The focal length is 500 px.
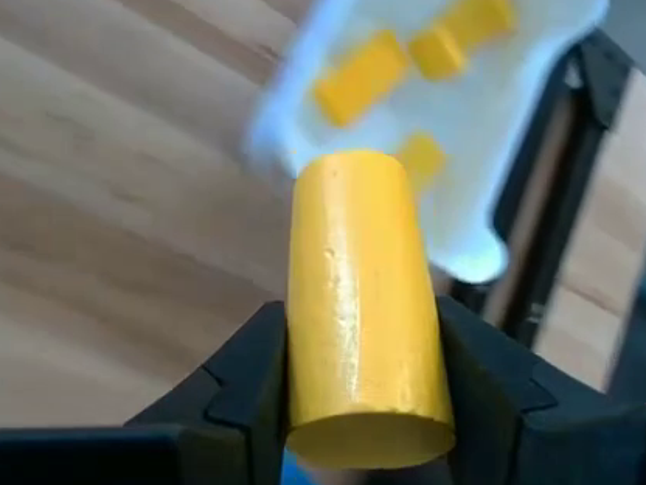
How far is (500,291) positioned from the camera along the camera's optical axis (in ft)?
1.203

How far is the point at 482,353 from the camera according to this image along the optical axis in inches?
3.13

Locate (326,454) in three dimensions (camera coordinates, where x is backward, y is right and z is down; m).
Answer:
(-0.090, 0.001, 0.038)

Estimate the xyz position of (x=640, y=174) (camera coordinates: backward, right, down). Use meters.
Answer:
(-0.441, 0.273, -0.058)

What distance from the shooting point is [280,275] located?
0.300 meters

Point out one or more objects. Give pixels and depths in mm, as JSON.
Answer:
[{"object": "white tray", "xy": [483, 235], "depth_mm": 278}]

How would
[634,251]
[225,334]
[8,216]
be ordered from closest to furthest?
[8,216]
[225,334]
[634,251]

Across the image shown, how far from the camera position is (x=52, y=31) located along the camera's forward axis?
0.780 ft

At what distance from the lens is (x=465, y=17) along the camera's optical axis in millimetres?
322

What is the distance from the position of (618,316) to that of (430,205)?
0.763 feet

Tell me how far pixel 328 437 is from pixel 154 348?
0.206 meters

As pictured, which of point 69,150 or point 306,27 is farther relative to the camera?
point 306,27

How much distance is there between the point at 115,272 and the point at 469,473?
0.221 metres

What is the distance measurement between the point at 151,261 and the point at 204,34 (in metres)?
0.127

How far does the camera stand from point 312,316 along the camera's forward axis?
0.092 meters

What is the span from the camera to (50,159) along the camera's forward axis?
0.790 feet

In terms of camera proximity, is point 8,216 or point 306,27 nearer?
point 8,216

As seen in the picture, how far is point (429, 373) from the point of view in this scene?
0.282ft
